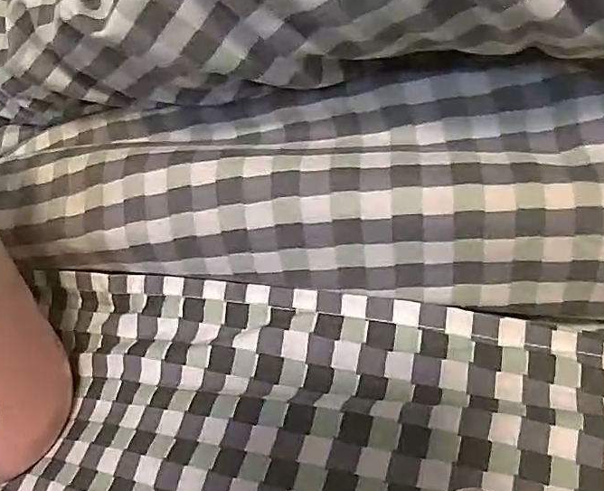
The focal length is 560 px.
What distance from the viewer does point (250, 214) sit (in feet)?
0.638

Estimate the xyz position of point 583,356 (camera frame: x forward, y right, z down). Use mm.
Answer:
(170, 96, 33)

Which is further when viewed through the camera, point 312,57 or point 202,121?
point 202,121

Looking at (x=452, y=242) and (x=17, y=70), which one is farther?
(x=17, y=70)

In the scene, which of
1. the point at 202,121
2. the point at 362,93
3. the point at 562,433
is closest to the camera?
the point at 562,433

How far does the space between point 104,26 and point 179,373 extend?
13.0cm

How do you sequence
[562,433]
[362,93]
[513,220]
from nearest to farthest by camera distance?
[562,433], [513,220], [362,93]

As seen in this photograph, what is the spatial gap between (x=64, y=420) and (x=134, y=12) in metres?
0.153

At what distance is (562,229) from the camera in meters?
0.169

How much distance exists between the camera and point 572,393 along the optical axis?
0.161 m

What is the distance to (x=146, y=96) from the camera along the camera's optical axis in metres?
0.212

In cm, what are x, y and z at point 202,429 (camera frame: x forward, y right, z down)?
(18.0, -3.4, 6.1)

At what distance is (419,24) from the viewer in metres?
0.148

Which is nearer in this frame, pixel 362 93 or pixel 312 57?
pixel 312 57

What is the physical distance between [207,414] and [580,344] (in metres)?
0.132

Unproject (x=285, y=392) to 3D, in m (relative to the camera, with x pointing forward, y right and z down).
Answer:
(0.186, -0.006, 0.050)

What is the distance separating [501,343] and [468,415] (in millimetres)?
31

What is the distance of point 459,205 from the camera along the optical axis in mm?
176

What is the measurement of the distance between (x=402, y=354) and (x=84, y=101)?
0.172 meters

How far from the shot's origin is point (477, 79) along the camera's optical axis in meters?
0.181

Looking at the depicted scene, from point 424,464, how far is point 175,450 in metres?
0.083

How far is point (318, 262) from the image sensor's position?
7.71 inches

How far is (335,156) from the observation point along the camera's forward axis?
191mm
